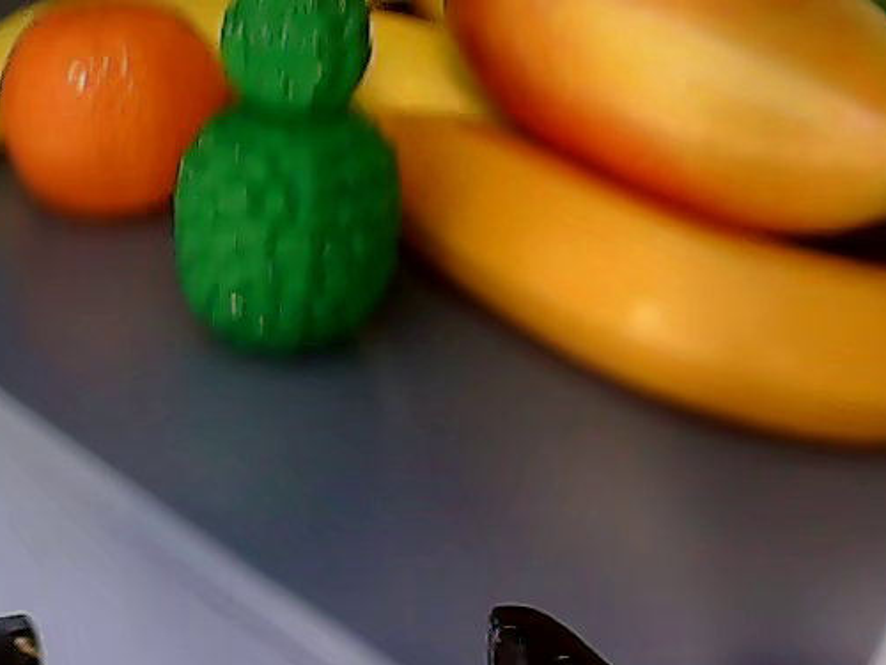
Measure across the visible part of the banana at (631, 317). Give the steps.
Real size ≈ 3.0 cm
Edge pixels: (611, 376), (669, 212)
Size in pixels = √((669 − 611)² + (376 − 212)²) = 174 px
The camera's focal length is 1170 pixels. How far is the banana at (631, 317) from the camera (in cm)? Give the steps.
Depth = focal length × real size / size in pixels = 1170 × 3.0 / 174 = 20.2 cm
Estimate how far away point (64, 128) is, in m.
0.238
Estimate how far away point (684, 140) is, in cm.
19.3
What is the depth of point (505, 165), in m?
0.216
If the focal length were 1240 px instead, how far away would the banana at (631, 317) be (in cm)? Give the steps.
Depth = focal length × real size / size in pixels = 1240 × 3.0 / 174 = 21.4 cm
